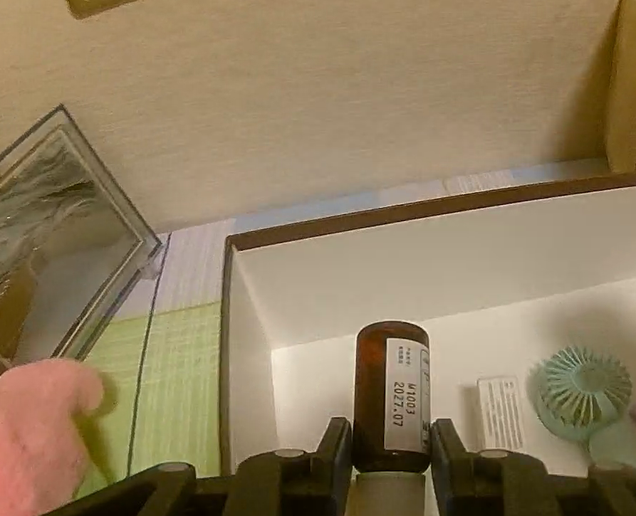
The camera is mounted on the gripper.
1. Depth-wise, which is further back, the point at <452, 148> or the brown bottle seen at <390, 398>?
point at <452, 148>
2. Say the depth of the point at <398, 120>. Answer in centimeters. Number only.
49.9
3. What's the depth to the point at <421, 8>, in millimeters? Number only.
429
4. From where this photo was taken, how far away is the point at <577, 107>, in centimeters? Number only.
50.0
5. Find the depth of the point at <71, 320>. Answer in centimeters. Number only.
42.6
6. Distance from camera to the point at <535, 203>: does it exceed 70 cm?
No
